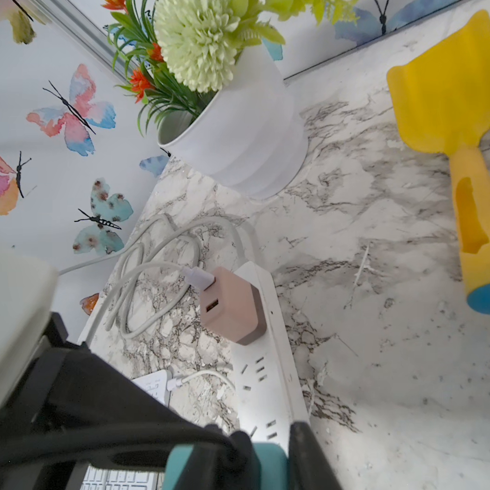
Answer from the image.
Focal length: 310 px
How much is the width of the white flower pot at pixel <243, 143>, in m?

about 0.107 m

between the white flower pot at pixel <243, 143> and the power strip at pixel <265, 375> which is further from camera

the white flower pot

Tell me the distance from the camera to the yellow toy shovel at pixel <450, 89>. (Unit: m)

about 0.224 m

